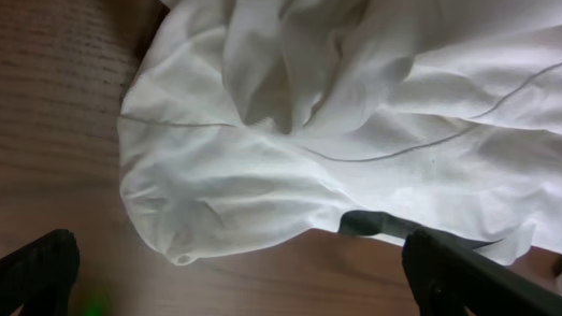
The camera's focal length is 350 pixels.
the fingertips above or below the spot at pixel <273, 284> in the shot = above
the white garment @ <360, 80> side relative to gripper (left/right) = right
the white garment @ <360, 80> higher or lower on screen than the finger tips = higher
